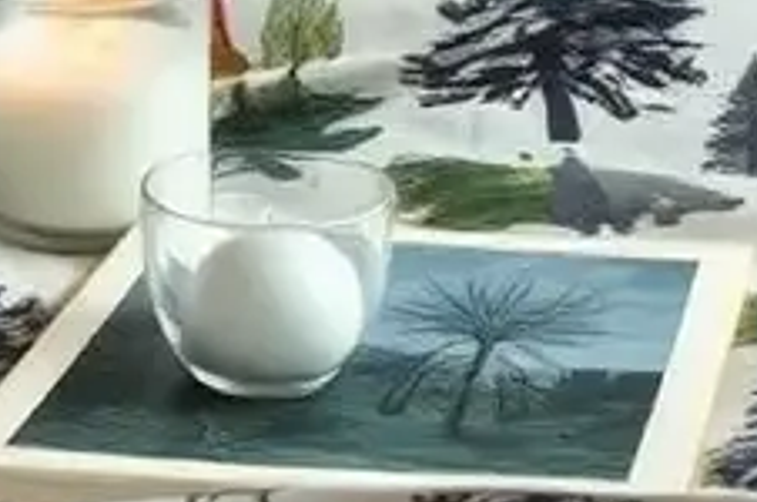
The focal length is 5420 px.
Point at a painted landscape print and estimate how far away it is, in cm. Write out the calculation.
Position in the image: (410, 379)
Edge pixels: (21, 426), (671, 343)
Apparent span = √((671 − 21)² + (426 − 343)²) = 655 px
True span ≈ 29.5 cm
Depth = focal length × true span / apparent span = 5420 × 29.5 / 655 = 244.1 cm
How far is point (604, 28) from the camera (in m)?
2.776
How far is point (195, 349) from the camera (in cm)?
242.4
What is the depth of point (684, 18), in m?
2.787
